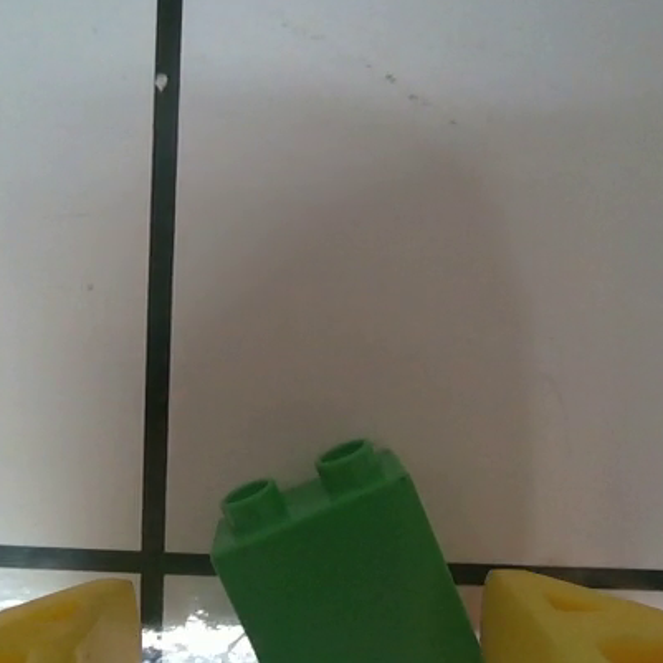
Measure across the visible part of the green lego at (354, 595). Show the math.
Real span ≈ 3.1 cm
Edges: (250, 639), (444, 559)
Span in pixels = √((444 − 250)² + (639 − 559)²) = 210 px
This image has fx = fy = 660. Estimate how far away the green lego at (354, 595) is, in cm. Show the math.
Distance = focal length × real span ÷ span in pixels = 660 × 3.1 ÷ 210 = 9.7 cm
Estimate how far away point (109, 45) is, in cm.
10.0
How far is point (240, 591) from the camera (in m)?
0.095
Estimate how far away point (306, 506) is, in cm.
9.8
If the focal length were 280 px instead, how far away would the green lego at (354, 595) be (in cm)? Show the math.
Distance = focal length × real span ÷ span in pixels = 280 × 3.1 ÷ 210 = 4.1 cm
